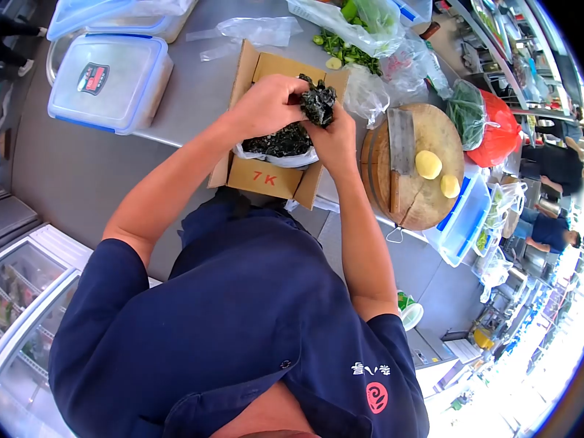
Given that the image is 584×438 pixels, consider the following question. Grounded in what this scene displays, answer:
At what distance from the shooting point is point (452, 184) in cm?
59.2

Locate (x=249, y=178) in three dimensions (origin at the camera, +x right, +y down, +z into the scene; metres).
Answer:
(-0.100, -0.097, 0.521)

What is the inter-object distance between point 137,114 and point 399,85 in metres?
0.729

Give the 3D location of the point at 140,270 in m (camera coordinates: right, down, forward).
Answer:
(-0.194, 0.069, 0.236)

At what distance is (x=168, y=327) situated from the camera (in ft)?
0.566

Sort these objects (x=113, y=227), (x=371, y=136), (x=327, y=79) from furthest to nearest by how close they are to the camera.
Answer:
(x=371, y=136) > (x=327, y=79) > (x=113, y=227)

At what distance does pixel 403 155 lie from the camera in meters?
0.578

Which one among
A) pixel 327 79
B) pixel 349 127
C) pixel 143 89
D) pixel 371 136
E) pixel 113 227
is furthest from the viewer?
pixel 371 136

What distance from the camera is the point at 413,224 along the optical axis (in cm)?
66.7

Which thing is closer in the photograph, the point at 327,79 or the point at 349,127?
the point at 349,127

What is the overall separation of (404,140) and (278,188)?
0.392 m

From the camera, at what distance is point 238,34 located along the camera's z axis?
0.449 metres

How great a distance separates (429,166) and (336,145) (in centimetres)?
41.7

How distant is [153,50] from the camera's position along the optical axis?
32.9 cm

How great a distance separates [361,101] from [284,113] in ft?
1.243

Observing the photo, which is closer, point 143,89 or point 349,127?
point 349,127

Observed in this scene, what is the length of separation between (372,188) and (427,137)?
0.260 meters

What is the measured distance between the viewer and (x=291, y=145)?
443mm

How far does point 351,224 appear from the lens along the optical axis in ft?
1.162

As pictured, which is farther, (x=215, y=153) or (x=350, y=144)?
(x=350, y=144)

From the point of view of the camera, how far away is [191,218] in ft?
1.720

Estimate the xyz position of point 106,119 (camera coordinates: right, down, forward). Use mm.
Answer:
(-447, -243, 367)

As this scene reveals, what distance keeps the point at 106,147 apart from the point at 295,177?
250.6 centimetres
